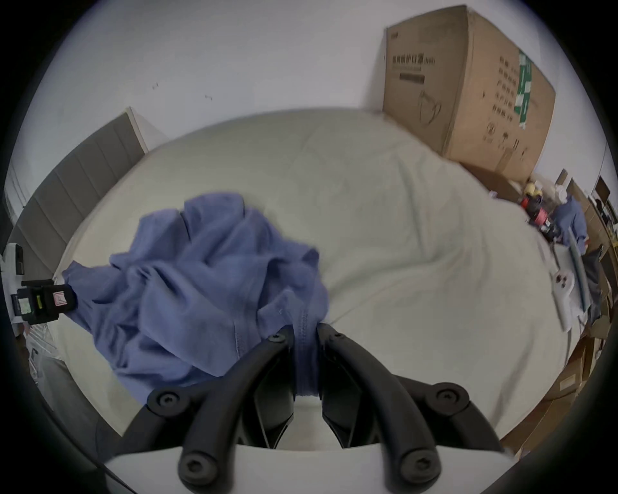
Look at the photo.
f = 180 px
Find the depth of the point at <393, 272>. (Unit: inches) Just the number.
7.5

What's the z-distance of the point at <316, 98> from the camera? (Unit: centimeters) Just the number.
72.9

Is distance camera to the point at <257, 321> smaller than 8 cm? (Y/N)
N

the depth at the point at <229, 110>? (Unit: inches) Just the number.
29.5

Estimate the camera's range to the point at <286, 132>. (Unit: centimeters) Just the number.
48.1

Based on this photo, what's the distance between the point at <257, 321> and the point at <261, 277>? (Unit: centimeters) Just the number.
4.4

